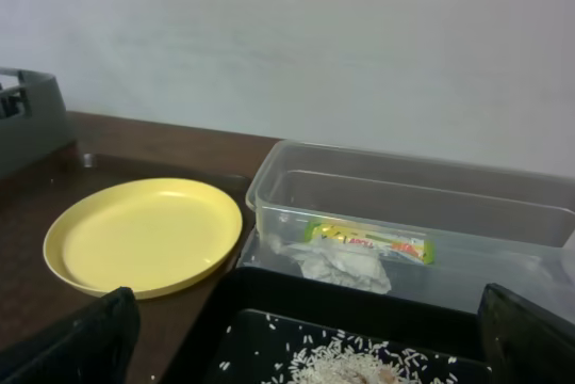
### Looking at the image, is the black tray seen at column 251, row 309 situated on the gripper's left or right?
left

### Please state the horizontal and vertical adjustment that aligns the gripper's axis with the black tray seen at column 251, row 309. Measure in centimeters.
4.3 centimeters left, then 14.3 centimeters down

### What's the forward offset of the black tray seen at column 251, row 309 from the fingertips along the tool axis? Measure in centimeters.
15.4 centimeters

